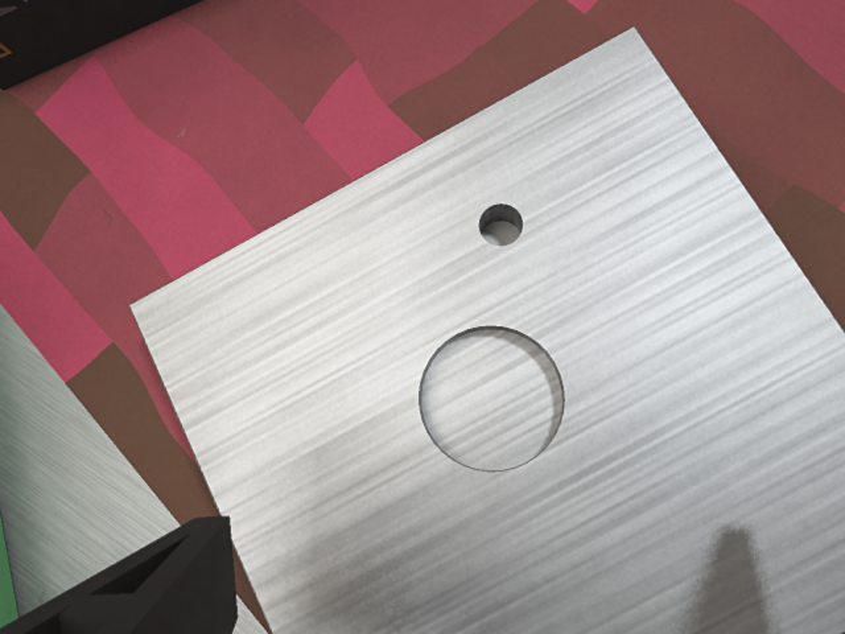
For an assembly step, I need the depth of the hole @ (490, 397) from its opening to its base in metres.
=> 0.005 meters
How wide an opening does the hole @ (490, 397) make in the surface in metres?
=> 0.029 meters
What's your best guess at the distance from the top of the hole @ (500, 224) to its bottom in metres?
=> 0.012 meters
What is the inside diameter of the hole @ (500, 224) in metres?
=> 0.009 meters
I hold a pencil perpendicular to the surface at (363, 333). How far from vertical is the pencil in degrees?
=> 0°
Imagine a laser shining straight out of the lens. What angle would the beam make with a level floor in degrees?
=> 78°
